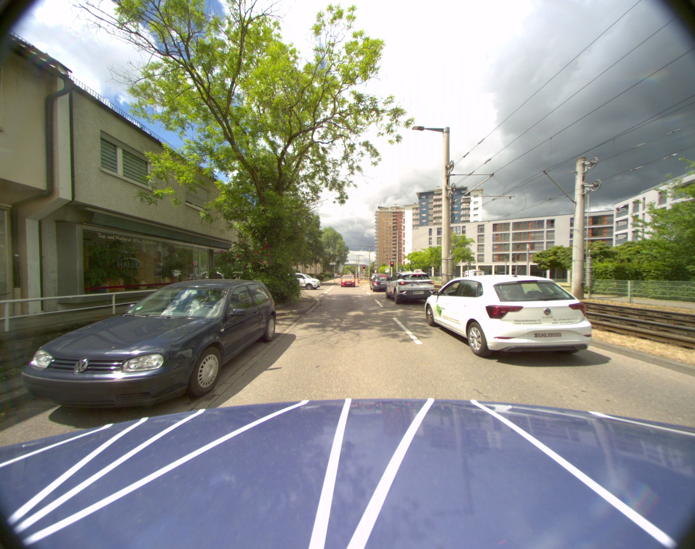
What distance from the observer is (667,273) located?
12.1 m

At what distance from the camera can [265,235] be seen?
447 inches

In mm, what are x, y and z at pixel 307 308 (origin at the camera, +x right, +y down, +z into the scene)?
(-1886, 1430, 11040)

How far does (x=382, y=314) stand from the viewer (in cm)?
990

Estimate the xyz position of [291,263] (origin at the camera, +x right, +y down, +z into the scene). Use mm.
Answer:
(-2840, -665, 12099)

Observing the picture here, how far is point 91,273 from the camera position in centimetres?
790

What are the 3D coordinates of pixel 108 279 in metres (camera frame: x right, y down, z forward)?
(-8.22, 0.08, 8.33)

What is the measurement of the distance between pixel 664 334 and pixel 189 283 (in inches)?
712

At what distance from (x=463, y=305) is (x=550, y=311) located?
142cm

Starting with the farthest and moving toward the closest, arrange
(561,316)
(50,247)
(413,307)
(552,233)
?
1. (552,233)
2. (413,307)
3. (50,247)
4. (561,316)

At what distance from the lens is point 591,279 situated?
513 inches

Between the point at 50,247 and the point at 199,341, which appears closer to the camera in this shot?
the point at 199,341

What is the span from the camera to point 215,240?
14003 millimetres

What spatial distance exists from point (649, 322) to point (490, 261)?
67.0 metres

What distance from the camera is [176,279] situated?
38.2ft

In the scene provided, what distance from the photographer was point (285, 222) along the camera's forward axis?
31.3ft

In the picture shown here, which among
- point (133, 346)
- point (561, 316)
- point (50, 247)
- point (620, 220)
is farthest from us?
point (620, 220)

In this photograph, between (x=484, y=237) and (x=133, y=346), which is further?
(x=484, y=237)

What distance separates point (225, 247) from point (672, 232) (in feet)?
74.8

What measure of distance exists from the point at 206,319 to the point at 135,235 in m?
7.77

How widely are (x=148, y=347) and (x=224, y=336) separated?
97cm

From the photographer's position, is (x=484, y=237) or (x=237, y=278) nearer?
(x=237, y=278)

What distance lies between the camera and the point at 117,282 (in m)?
8.64
